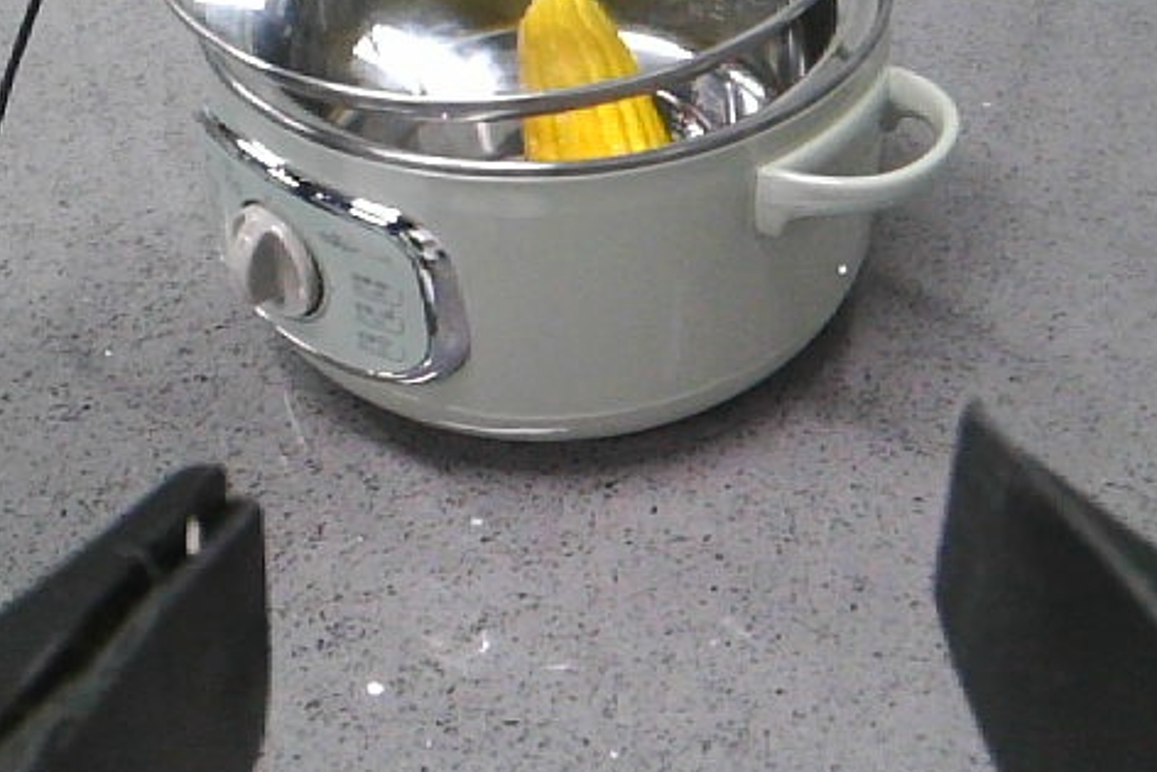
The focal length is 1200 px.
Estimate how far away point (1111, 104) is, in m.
0.575
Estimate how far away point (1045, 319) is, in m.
0.468
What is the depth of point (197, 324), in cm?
47.8
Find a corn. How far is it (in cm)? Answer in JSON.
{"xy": [569, 42], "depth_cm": 45.5}
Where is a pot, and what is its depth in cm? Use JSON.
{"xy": [489, 290], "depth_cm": 35.4}
